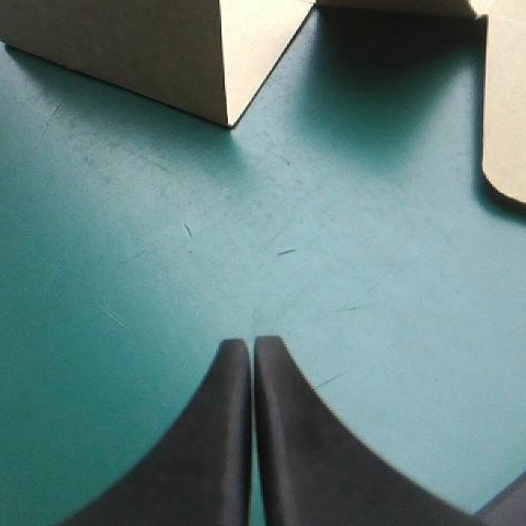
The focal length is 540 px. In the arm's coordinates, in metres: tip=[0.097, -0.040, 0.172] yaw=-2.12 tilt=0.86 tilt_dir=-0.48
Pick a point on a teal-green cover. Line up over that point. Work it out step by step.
Teal-green cover: at (64, 275)
Going straight down, the gripper lands at: (274, 445)
Offset right in the image ≈ -0.101 m
Offset up in the image ≈ 0.085 m
Image right, in the arm's axes = (cos(yaw), sin(yaw)) = (cos(-2.12), sin(-2.12)) = (-0.522, -0.853)
Image up, in the arm's axes = (-sin(yaw), cos(yaw)) = (0.853, -0.522)
Move = offset right × image right + offset up × image up = -0.101 × (-0.522, -0.853) + 0.085 × (0.853, -0.522) = (0.125, 0.042) m
New position = tip + move = (0.097, -0.040) + (0.125, 0.042) = (0.222, 0.002) m
Length of the move = √(0.125² + 0.042²) = 0.132 m
Already lined up (within 0.02 m)? 0.132 ≥ 0.02, so no
